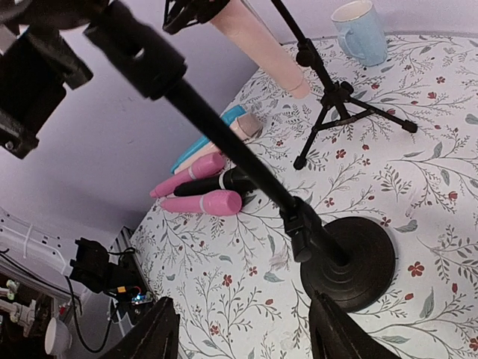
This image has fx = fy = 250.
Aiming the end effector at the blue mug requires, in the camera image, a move up.
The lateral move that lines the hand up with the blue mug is 210 mm right.
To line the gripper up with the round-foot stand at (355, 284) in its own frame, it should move 120 mm right and 111 mm down.
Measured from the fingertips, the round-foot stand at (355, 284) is 190 mm away.
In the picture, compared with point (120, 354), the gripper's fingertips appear higher.
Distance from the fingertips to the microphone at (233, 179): 321 mm.
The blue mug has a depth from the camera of 357 mm.
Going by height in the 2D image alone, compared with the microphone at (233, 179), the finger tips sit lower.
